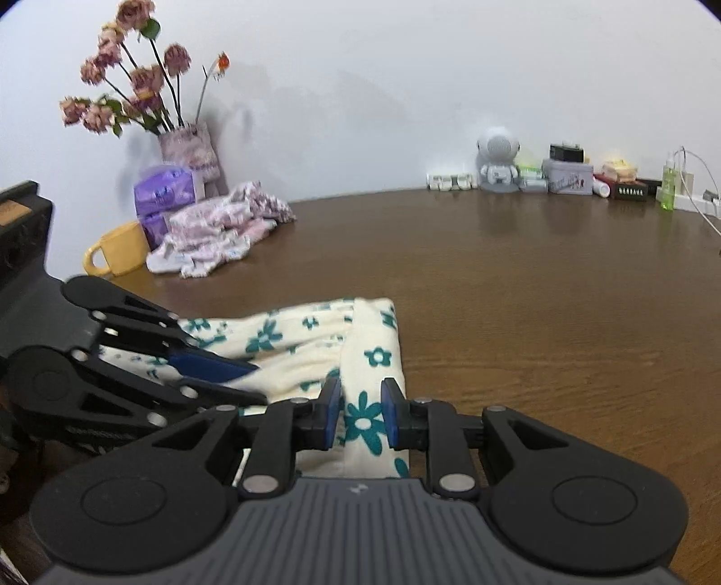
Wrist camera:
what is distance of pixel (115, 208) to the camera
In this image, the depth of pixel (115, 208) is roughly 33.9in.
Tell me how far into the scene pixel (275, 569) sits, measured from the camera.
The distance between the camera and pixel (275, 569) comes out to 1.4in.
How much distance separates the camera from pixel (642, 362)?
Along the camera's viewing axis, pixel (642, 362) is 7.0in out.
